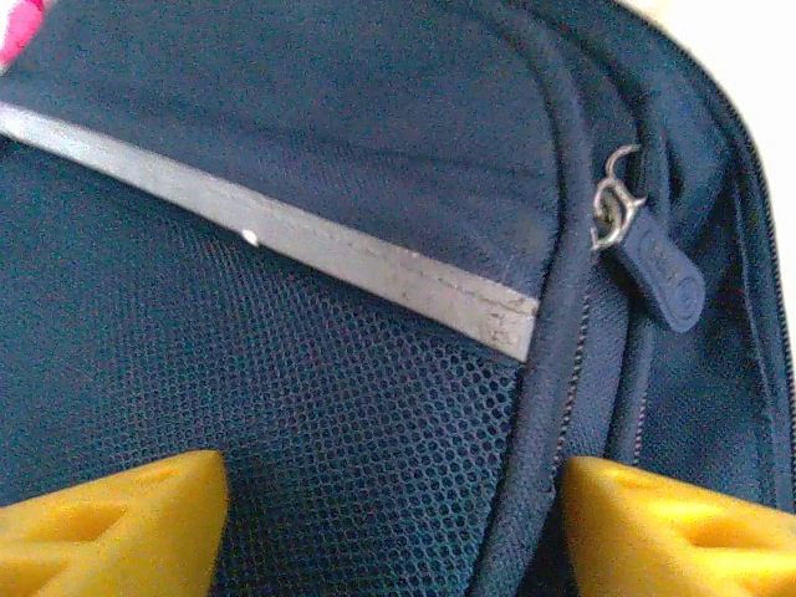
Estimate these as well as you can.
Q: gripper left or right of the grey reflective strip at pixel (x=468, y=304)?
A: left
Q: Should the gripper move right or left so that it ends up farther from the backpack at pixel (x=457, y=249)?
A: left
